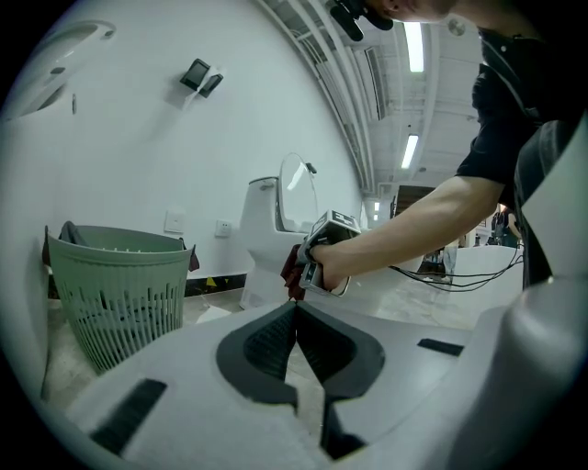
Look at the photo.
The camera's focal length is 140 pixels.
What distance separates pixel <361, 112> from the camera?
Around 1632 millimeters.
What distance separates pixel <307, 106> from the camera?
Around 1212 millimeters.
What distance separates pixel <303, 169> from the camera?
Around 738 millimeters.
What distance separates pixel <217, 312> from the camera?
Around 513 millimeters.
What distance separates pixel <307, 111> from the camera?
Around 1220 millimeters.
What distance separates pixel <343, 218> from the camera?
Around 264 millimeters.
